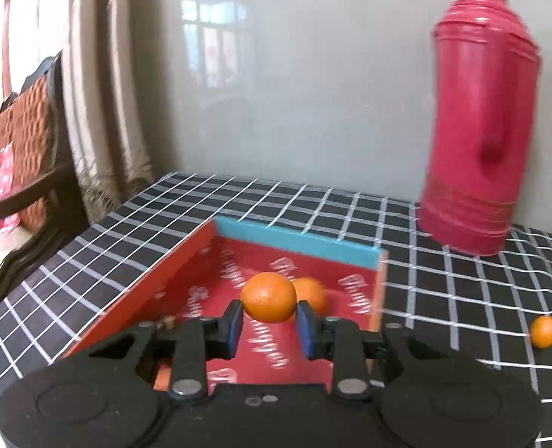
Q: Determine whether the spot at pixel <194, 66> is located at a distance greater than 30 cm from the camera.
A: yes
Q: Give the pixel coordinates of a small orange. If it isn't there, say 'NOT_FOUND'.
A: <268, 296>
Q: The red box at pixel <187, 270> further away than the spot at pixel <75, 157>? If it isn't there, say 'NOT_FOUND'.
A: no
